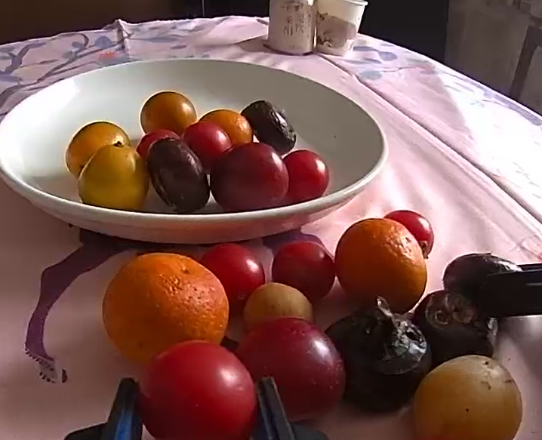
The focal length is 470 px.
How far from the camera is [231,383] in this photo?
10.5 cm

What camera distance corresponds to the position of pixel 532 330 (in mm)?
208

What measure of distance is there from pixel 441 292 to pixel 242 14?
1.255m

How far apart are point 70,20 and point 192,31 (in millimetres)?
665

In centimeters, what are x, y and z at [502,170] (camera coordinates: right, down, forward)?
(20.5, -4.8, 37.3)

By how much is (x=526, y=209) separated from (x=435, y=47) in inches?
60.00

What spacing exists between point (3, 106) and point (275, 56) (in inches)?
13.77

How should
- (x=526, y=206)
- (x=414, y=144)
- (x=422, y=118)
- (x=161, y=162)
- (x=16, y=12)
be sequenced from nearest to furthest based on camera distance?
(x=161, y=162)
(x=526, y=206)
(x=414, y=144)
(x=422, y=118)
(x=16, y=12)

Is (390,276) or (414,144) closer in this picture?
(390,276)

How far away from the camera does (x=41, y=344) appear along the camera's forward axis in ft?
0.559

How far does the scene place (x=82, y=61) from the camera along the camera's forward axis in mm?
520

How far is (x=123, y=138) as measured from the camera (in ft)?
0.859

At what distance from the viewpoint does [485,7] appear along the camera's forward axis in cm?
148.9

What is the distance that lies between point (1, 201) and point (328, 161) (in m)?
0.218

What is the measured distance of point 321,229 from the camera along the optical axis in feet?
0.852

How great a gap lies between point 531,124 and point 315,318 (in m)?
0.445

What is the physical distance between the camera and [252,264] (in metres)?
0.197

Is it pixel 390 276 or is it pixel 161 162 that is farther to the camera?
pixel 161 162

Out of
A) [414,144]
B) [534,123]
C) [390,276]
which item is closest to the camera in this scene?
[390,276]

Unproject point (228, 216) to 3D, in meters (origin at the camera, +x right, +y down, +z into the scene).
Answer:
(-0.018, -0.001, 0.200)

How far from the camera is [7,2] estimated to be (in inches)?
39.80

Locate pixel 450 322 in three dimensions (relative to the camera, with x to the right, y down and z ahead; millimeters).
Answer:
(78, 41, 185)
